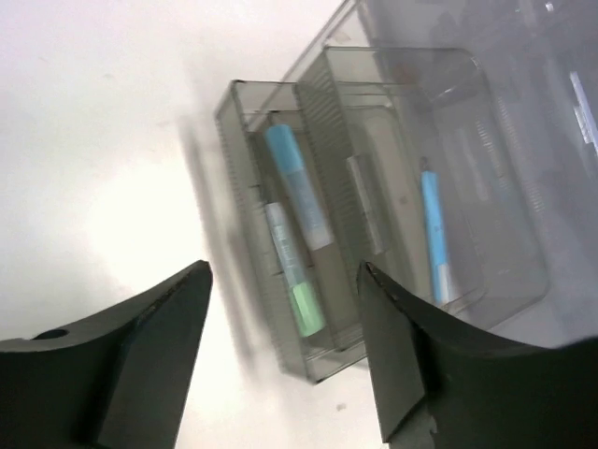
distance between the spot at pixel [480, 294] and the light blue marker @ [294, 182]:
21.2 cm.
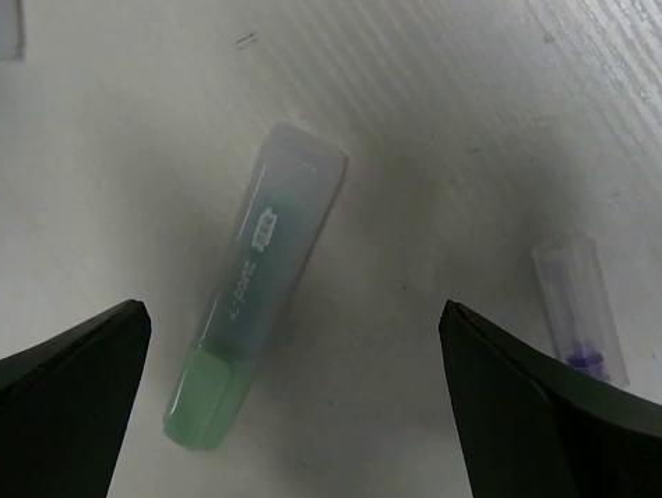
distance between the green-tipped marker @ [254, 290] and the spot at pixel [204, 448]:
6.7 cm.
